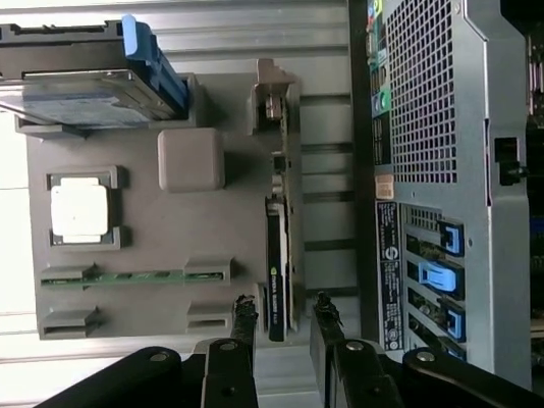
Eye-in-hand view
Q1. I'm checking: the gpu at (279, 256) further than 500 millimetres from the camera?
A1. no

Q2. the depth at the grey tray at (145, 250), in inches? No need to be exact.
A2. Roughly 13 inches from the viewpoint.

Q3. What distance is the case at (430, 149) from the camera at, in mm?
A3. Maybe 217 millimetres.

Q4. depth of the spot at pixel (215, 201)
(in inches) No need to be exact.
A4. I'd say 13 inches.

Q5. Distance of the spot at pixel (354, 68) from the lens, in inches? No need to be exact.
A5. Approximately 12 inches.

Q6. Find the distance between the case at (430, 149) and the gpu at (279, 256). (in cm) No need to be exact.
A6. I'd say 11 centimetres.

